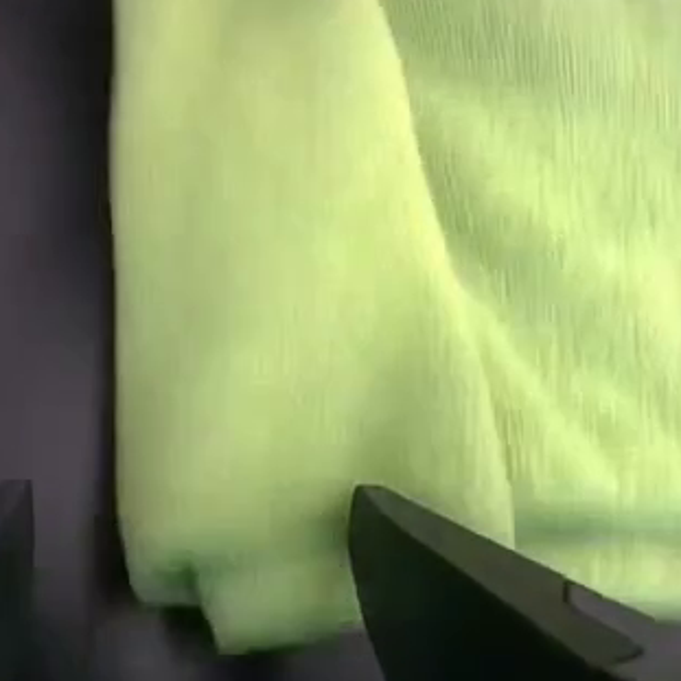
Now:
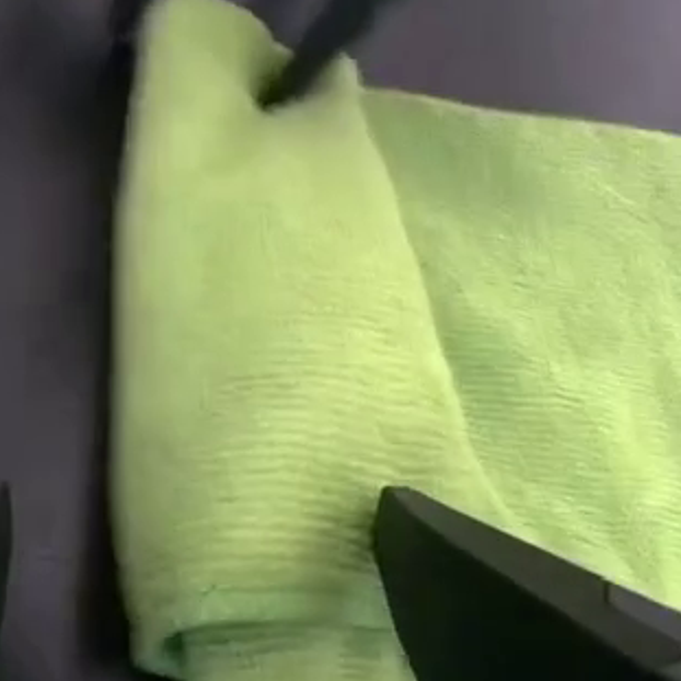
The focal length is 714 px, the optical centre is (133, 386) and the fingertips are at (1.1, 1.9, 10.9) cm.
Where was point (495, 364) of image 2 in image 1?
[529, 253]
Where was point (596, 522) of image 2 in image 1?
[647, 409]
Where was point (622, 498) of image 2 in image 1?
[671, 383]
